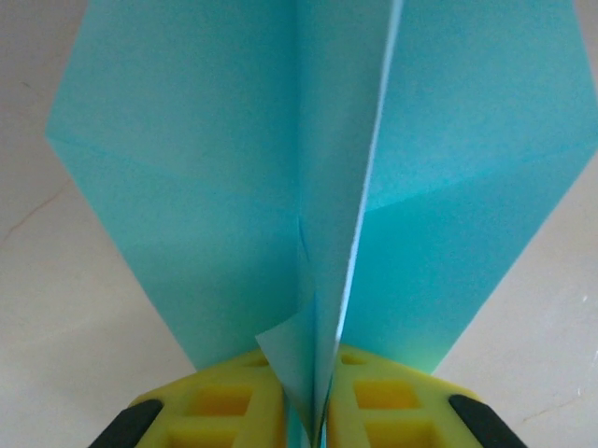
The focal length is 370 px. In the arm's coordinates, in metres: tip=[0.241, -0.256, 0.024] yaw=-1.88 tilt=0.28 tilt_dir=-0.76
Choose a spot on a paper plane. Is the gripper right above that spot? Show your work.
Paper plane: at (187, 168)
Spot straight below the gripper: (305, 360)
Error right in the picture ≈ -0.026 m
Error up in the picture ≈ 0.049 m
Picture right, in the arm's axes = (cos(yaw), sin(yaw)) = (cos(-1.88), sin(-1.88)) = (-0.304, -0.953)
Picture up, in the arm's axes = (-sin(yaw), cos(yaw)) = (0.953, -0.304)
Move = error right × picture right + error up × picture up = -0.026 × (-0.304, -0.953) + 0.049 × (0.953, -0.304) = (0.055, 0.010) m
Target = tip + move = (0.241, -0.256) + (0.055, 0.010) = (0.296, -0.246) m
Length of the move = √(0.055² + 0.010²) = 0.056 m
Lined up (within 0.02 m)? 0.056 ≥ 0.02, so no
